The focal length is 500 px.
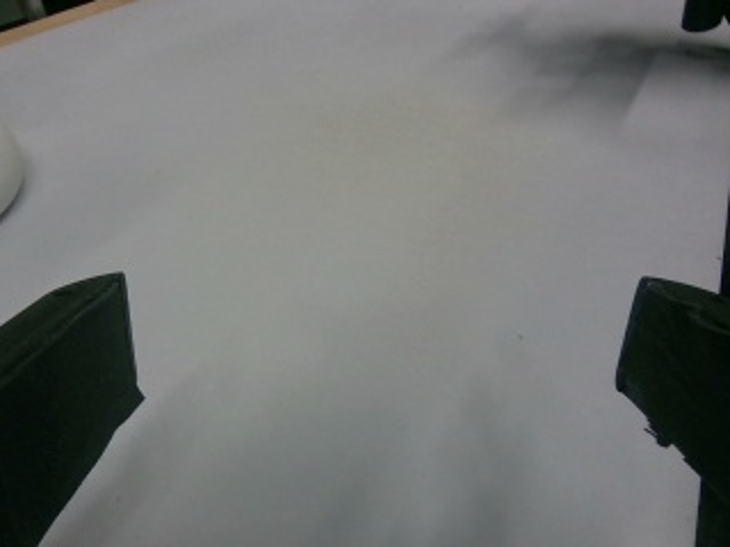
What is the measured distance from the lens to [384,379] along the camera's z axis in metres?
0.174

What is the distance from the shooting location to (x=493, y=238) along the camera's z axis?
23.0 centimetres

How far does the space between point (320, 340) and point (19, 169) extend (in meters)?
0.185

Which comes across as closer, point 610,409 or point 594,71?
point 610,409

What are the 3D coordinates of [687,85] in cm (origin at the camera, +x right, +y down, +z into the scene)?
(21.5, -12.6, 34.7)

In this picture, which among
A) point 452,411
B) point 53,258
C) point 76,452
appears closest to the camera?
point 76,452

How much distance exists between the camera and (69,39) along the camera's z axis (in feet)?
1.283

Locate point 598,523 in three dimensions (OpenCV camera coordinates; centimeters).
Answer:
(6.6, 7.1, 14.4)

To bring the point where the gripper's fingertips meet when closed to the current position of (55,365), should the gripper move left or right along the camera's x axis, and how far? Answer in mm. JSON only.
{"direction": "left", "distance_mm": 45}

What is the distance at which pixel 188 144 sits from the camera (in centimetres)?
27.9

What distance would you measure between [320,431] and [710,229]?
0.205 metres

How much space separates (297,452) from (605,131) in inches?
10.23

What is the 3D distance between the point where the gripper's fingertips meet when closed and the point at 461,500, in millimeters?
72

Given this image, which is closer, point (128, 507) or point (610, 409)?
point (128, 507)

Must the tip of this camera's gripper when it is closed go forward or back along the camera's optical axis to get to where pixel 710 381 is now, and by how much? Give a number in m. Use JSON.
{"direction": "back", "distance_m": 0.039}

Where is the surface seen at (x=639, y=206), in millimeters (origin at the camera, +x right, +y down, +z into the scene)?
(133, -33, 250)

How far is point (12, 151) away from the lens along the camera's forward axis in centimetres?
23.7

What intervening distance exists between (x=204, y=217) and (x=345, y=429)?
0.128 meters

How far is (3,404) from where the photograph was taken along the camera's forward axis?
0.187ft

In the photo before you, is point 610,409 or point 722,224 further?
point 722,224

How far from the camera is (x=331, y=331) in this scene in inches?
7.39

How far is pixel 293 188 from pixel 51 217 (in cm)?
11.9

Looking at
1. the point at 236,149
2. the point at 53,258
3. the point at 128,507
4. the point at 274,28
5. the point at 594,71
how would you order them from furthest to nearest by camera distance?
1. the point at 274,28
2. the point at 594,71
3. the point at 236,149
4. the point at 53,258
5. the point at 128,507

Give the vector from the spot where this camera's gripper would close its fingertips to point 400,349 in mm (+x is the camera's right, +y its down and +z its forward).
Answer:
(11, 21, 70)

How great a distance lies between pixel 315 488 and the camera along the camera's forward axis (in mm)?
146

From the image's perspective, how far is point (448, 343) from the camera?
0.613ft

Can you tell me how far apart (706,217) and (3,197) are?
13.20 inches
